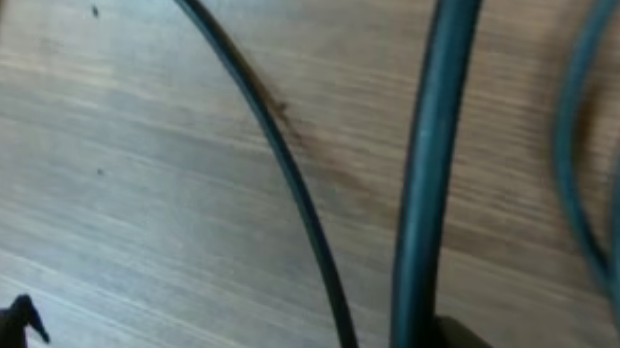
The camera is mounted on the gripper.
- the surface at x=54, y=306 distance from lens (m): 0.318
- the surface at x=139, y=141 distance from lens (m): 0.281
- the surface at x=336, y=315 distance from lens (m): 0.261
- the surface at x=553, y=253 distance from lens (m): 0.231
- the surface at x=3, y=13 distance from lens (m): 0.295
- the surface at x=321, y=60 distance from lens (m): 0.245
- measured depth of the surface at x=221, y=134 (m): 0.266
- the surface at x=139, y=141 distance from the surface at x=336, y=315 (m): 0.104
